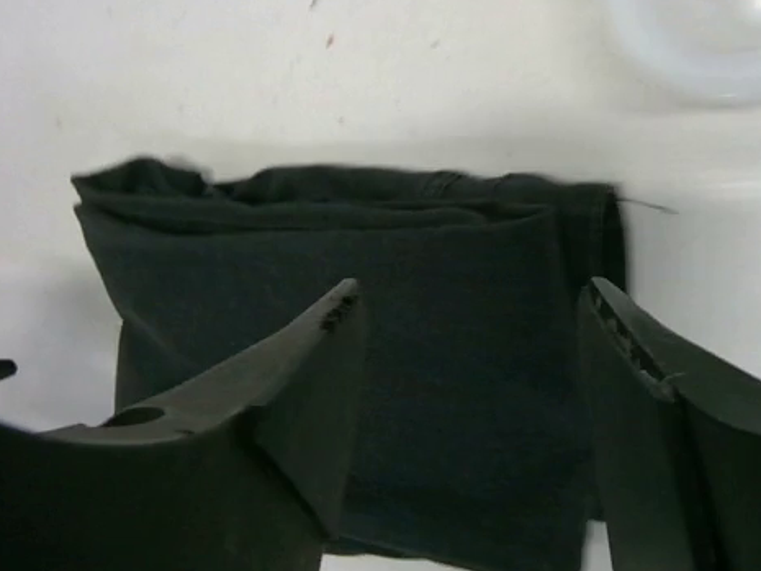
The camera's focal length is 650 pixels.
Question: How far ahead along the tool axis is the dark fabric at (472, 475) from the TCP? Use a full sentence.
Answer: The forward offset of the dark fabric at (472, 475) from the gripper's fingertips along the gripper's axis is 2.4 centimetres.

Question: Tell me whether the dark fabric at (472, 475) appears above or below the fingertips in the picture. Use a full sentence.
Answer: In the picture, the dark fabric at (472, 475) is below the fingertips.

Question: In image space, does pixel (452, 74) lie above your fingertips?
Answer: Yes.

